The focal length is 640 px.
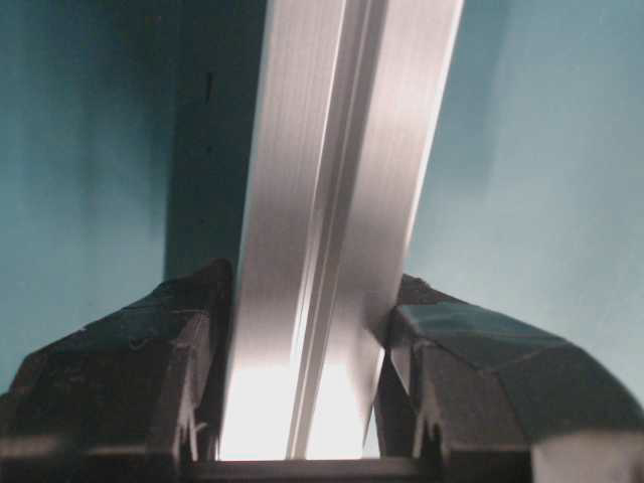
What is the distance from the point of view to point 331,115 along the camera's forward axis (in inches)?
4.21

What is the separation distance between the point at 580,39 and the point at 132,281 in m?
0.130

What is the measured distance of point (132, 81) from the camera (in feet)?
0.487

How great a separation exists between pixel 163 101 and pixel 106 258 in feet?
0.142

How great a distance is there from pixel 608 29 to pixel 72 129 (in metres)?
0.131

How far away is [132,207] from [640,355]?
15.3cm

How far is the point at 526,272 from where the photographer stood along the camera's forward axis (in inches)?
7.00

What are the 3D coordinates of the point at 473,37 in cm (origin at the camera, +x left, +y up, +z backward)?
(-4.0, 4.9, -15.5)

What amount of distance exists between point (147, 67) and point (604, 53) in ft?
0.364

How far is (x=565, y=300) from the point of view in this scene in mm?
181

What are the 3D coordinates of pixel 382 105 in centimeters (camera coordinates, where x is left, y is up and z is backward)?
(-1.2, 2.2, -10.6)

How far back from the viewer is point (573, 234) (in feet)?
0.573

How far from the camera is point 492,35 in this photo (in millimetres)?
155

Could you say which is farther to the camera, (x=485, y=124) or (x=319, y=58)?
(x=485, y=124)

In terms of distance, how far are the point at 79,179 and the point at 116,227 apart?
0.015 meters

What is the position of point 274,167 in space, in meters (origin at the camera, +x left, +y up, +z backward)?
(0.006, 0.012, -0.107)

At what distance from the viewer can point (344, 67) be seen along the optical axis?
0.343ft

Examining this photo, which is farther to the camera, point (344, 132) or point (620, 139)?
point (620, 139)

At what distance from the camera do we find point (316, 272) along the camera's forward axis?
4.59 inches

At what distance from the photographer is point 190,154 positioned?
0.557 ft

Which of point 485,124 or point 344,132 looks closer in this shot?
point 344,132
